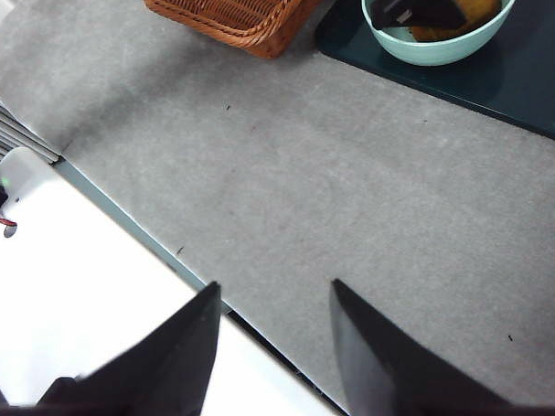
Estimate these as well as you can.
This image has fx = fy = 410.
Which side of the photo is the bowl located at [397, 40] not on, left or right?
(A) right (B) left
(B) left
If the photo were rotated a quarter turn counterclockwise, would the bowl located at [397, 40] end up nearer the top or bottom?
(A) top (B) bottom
(A) top
